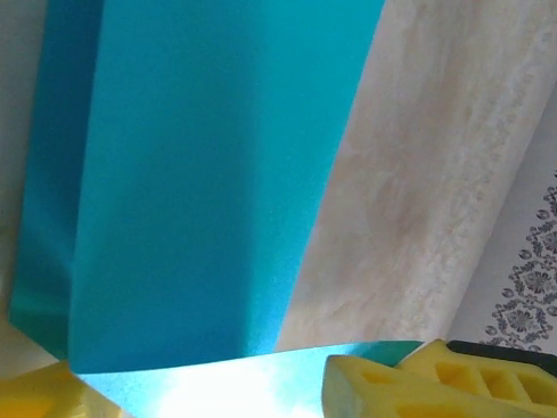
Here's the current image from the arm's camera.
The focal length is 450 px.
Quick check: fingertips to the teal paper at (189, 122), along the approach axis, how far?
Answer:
The forward distance from the fingertips along the approach axis to the teal paper at (189, 122) is 1.6cm.
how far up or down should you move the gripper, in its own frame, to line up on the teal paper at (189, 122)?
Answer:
The up/down offset of the teal paper at (189, 122) from the tool axis, in the gripper frame, is 4.9cm up.
